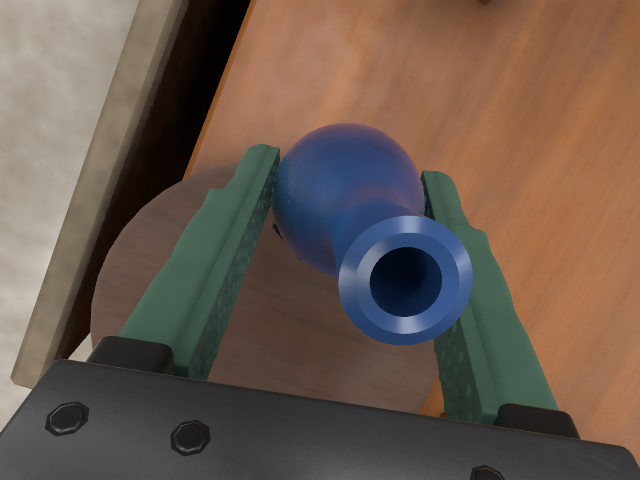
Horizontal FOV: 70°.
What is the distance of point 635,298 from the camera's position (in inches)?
11.63

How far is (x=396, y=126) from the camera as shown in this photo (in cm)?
27.1

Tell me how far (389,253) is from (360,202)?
0.01 metres

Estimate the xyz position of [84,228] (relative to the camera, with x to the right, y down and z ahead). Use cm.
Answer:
(-14.8, -0.7, 28.9)

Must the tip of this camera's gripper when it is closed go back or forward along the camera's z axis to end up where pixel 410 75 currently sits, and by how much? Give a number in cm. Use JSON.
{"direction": "forward", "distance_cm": 9.9}

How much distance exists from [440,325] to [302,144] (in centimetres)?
8.9

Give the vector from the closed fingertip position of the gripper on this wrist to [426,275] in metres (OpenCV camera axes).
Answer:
(0.005, 0.027, -0.100)

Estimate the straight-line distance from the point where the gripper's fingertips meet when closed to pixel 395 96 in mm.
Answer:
123

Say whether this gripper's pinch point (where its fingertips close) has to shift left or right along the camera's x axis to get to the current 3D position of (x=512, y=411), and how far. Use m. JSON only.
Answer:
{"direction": "right", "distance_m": 0.022}

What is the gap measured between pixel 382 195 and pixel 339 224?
1.3 cm

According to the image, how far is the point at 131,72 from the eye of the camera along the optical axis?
272 millimetres

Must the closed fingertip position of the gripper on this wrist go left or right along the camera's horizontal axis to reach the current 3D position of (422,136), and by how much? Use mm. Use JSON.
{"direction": "right", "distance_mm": 51}

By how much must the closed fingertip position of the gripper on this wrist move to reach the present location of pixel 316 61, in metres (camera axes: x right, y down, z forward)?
(-0.012, -0.080, 0.096)

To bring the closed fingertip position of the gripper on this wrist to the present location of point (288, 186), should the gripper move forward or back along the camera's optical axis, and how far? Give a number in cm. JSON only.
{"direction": "back", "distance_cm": 4.2}

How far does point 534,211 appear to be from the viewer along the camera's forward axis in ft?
0.93

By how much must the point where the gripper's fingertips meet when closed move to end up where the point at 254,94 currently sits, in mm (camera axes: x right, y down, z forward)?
(-48, -62, 98)

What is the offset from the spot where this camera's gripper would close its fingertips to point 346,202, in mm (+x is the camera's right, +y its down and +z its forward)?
(-5, 15, -76)

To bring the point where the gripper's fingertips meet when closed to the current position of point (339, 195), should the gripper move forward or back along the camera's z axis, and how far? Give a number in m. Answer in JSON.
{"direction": "back", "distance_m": 0.068}

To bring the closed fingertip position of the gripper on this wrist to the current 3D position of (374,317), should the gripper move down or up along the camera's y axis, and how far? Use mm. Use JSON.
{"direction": "down", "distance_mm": 32}

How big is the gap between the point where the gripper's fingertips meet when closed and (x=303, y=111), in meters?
0.12
